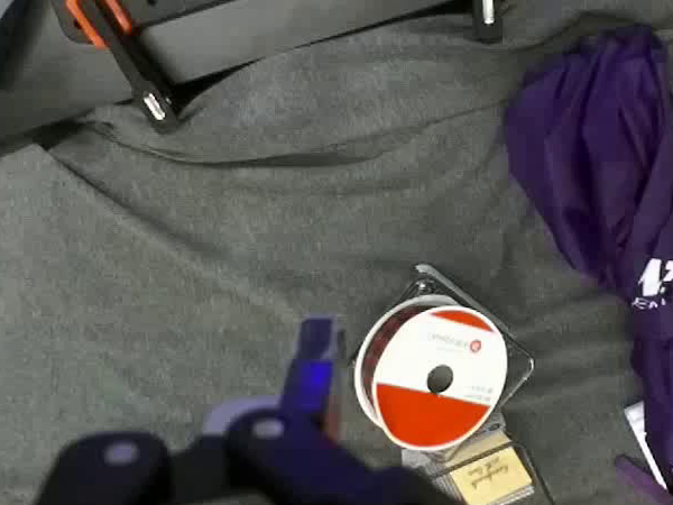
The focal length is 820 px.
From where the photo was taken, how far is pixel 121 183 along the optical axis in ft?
1.99

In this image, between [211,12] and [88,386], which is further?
[88,386]

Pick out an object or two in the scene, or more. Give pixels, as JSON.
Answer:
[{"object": "small clear box", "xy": [523, 364]}]

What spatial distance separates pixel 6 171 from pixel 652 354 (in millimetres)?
473

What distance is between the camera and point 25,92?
595 millimetres

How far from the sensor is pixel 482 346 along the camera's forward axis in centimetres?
53.4

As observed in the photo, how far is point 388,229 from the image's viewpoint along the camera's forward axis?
0.60 metres

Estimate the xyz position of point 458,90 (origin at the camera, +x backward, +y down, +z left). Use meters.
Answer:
(-0.571, -0.113, -0.085)

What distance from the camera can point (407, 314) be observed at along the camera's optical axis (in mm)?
517

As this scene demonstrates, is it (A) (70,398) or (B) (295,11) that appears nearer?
(B) (295,11)

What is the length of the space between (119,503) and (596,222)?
474 mm

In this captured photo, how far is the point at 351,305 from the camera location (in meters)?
0.62

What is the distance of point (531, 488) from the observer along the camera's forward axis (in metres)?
0.64

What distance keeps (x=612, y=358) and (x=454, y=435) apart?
6.20 inches

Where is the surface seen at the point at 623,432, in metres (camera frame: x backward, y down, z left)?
(-0.634, 0.143, -0.228)

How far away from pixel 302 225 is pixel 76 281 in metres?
0.17

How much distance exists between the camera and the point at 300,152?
0.59 metres

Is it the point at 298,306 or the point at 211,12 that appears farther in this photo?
the point at 298,306
